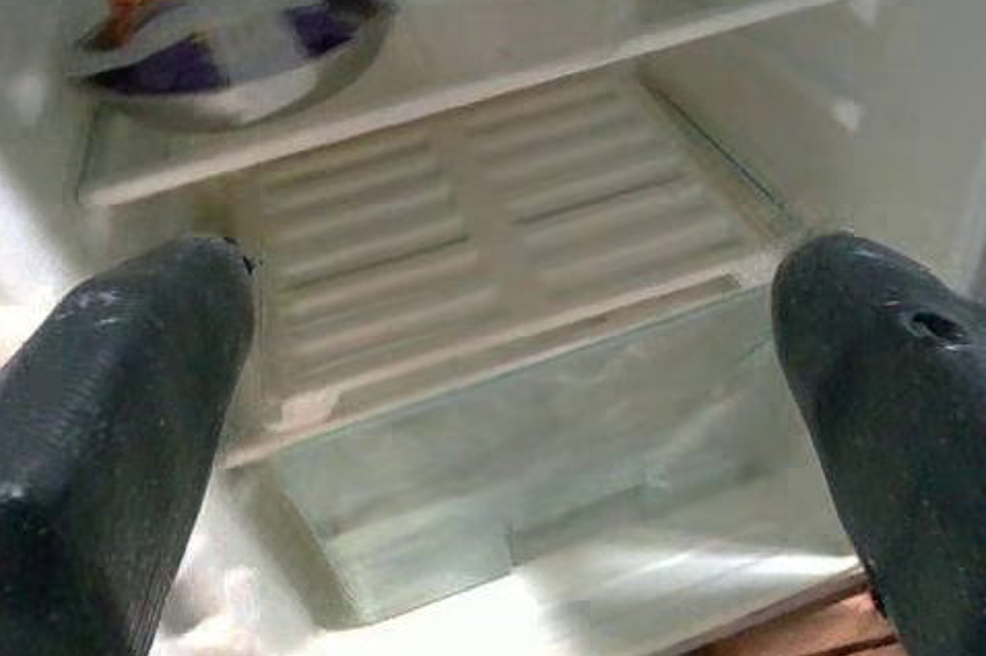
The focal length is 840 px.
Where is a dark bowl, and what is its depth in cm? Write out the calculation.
Pixel: (227, 34)
Endpoints: (69, 76), (391, 14)
Span in pixels = √((391 − 69)² + (76 − 14)²) = 328 px
Physical span ≈ 15.7 cm
Depth = focal length × physical span ÷ span in pixels = 840 × 15.7 ÷ 328 = 40.2 cm
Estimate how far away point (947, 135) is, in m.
0.379
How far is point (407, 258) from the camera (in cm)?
54.1
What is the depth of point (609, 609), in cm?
60.3
